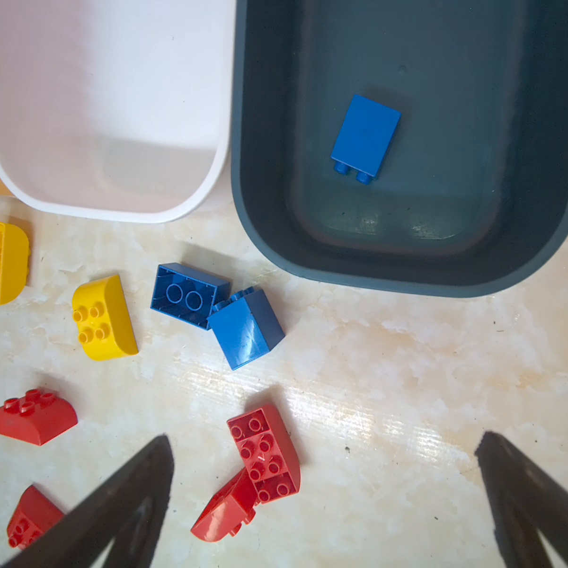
Seen from the wrist camera, is moving the white plastic tub at (108, 77) toward the small blue plastic brick at (370, 123) a move to the right or to the left?
Answer: right
Is the small blue plastic brick at (370, 123) narrow enough for a parallel gripper with a 21 millimetres stroke? Return a boolean.
Answer: False
Which way, up or down in the image, would the red lego at (32, 419) have to slide to end up at the white plastic tub at (108, 77)?
Answer: up
